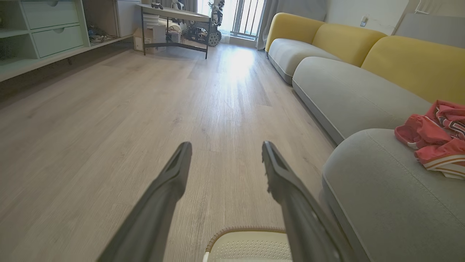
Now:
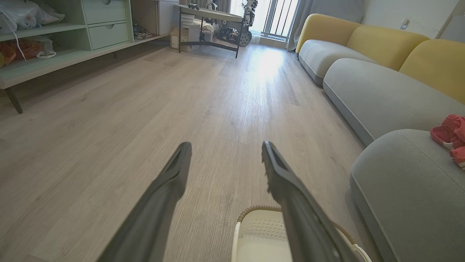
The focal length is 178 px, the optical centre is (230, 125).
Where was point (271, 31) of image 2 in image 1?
[241, 30]
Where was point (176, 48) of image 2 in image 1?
[141, 51]
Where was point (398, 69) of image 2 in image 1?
[360, 65]
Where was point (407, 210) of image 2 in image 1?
[377, 213]
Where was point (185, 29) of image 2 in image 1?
[149, 30]
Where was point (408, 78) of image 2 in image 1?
[369, 74]
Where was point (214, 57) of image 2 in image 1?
[182, 58]
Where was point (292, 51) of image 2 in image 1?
[262, 50]
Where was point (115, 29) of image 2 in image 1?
[66, 33]
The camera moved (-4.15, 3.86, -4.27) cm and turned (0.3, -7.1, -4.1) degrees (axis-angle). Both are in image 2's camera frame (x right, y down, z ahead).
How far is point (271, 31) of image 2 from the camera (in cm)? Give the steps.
In image 1: (241, 30)
Lens distortion: small
Corrected for the turn = (241, 30) rotated by (-0.3, 7.1, 4.1) degrees = (270, 31)
Disparity in x = 270 - 271 = -1 px, too small to triangulate
Estimated depth ≈ 368.0 cm
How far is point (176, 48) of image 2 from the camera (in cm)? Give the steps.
In image 1: (141, 51)
Lens distortion: small
Corrected for the turn = (141, 51) rotated by (-0.3, 7.1, 4.1) degrees = (172, 51)
Disparity in x = 172 - 176 = -4 px, too small to triangulate
Estimated depth ≈ 219.1 cm
